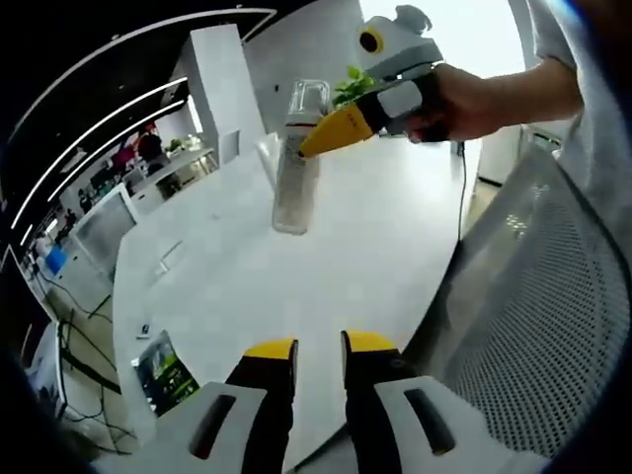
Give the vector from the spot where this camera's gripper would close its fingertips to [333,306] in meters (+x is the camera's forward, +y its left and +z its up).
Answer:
(0.152, -0.021, -0.045)

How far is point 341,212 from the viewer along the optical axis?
17.59 inches

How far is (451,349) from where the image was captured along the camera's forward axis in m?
0.176

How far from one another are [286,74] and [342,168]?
303.2 cm

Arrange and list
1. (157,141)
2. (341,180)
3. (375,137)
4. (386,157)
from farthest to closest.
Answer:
(157,141) > (375,137) > (386,157) > (341,180)

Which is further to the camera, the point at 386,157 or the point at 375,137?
the point at 375,137

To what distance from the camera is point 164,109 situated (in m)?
3.725

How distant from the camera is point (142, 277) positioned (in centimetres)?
41.5

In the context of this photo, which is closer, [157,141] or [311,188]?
[311,188]

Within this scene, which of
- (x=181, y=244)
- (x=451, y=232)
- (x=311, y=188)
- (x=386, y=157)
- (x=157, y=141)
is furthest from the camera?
(x=157, y=141)

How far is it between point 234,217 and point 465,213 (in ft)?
1.842

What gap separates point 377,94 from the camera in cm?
11.4

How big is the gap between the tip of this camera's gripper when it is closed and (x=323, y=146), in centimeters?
10.8

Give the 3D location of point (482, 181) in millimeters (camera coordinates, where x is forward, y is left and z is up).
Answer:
(1702, -1755, 601)

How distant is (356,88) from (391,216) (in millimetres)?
839

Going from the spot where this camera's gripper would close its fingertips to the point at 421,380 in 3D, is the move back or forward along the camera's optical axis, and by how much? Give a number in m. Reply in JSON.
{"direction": "back", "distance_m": 0.070}

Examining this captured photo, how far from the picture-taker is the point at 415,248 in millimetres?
325

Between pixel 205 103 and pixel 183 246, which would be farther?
pixel 205 103

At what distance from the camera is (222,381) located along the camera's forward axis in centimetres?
20.7

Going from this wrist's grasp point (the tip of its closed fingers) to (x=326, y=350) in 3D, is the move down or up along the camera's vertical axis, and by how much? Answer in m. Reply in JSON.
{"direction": "down", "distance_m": 0.087}

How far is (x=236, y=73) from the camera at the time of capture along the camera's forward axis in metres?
2.119

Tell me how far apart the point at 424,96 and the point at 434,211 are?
0.314 meters

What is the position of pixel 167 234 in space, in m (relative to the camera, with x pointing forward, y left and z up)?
(0.569, 0.512, 0.008)

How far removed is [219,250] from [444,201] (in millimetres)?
516

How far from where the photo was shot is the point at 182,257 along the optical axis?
44.4 centimetres

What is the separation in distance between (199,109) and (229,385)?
332.7cm

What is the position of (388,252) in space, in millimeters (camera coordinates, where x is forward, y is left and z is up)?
(332, -113, -25)
